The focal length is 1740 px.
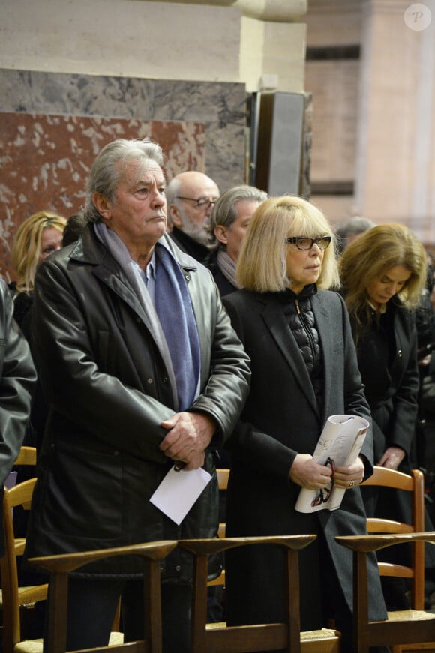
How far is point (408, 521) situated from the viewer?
641 cm

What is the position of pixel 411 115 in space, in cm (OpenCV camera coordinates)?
(204, -222, 1827)

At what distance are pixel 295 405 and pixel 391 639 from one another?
109 centimetres

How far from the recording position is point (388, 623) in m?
4.24

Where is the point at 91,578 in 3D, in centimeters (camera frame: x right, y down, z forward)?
(-31, 63, 436)

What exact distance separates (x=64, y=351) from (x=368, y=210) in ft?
46.6

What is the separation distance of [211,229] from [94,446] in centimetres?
278

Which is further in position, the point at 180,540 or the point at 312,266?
the point at 312,266

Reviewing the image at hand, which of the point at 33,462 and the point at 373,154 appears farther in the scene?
the point at 373,154

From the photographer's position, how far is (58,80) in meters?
8.10

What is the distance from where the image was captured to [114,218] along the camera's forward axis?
4765mm

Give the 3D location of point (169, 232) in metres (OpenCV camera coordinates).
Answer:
(-0.24, -0.47, 8.57)

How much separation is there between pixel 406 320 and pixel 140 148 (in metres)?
2.34

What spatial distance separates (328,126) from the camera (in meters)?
19.4

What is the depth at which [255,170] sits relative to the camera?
8940 millimetres

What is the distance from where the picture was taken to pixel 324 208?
63.5 feet

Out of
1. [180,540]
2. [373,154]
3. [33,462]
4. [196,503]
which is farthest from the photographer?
[373,154]

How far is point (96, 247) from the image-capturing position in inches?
185

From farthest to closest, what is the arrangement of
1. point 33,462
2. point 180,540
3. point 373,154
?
point 373,154 → point 33,462 → point 180,540

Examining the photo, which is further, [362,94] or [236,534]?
[362,94]

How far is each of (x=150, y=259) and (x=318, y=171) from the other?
1479cm

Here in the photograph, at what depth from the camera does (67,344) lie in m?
4.42

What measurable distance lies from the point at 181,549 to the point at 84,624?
311mm
